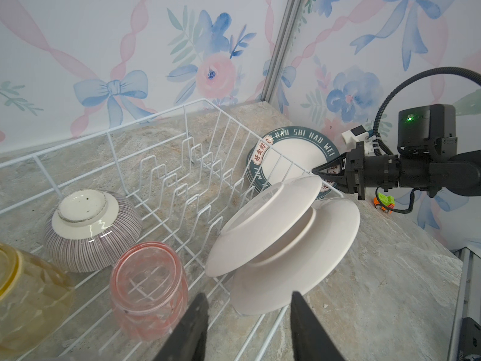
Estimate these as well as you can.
Operator: Should a planner that only sees the left half of the picture be able to grasp the ribbed purplish bowl near (92, 229)?
Robot: Yes
Operator: In the camera image, which side of the pink tumbler near (148, 285), left or right, is the one nearer the gripper?
Robot: Right
Operator: Swinging the camera left or right: which one points it more away from the ribbed purplish bowl near (92, 229)?
Robot: Right
